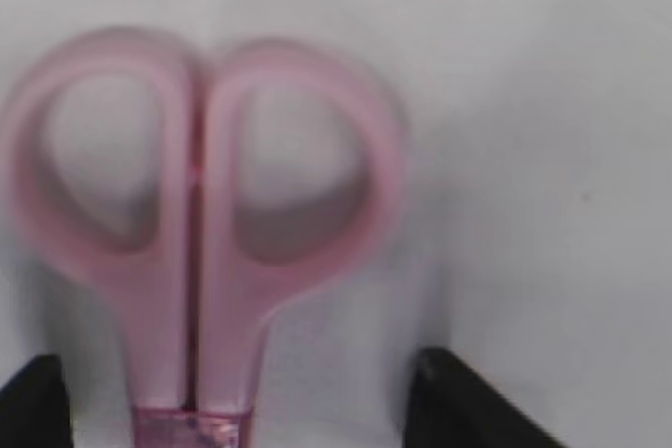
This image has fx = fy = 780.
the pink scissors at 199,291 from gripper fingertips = 17 mm
